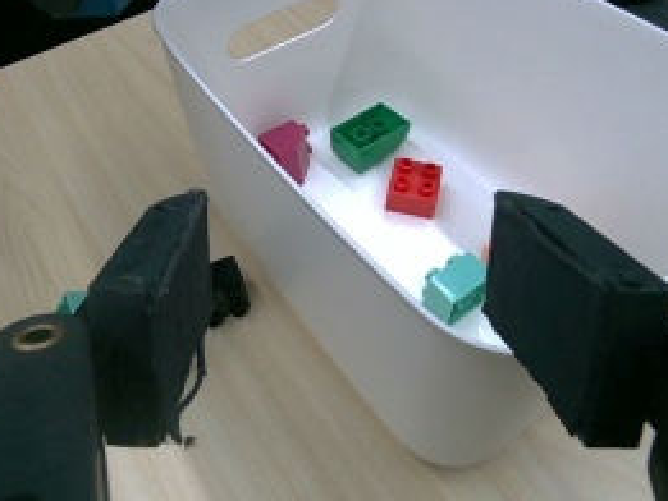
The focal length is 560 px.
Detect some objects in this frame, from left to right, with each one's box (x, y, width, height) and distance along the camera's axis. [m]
maroon toy brick: [258, 120, 54, 64]; 0.374 m
teal toy brick: [330, 102, 80, 72]; 0.391 m
maroon toy brick: [386, 158, 57, 59]; 0.357 m
teal toy brick: [422, 253, 64, 72]; 0.292 m

